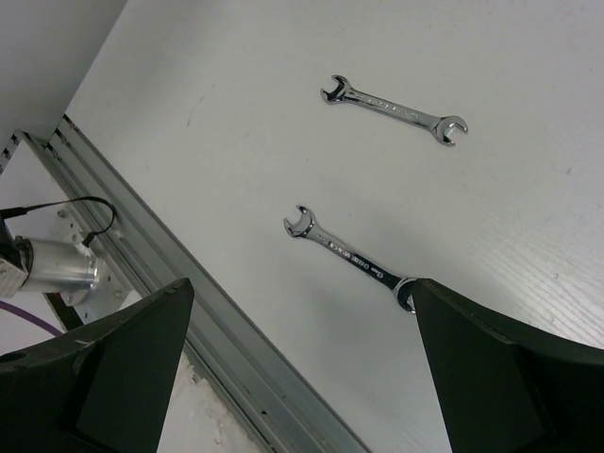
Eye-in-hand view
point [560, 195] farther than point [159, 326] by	6.2 in.
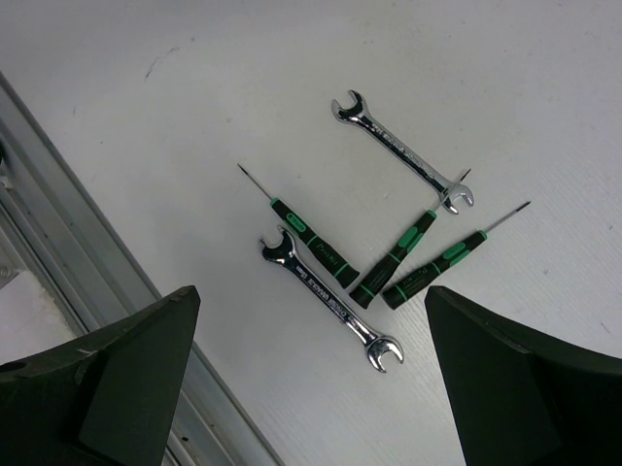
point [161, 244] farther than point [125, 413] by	9.9 in.
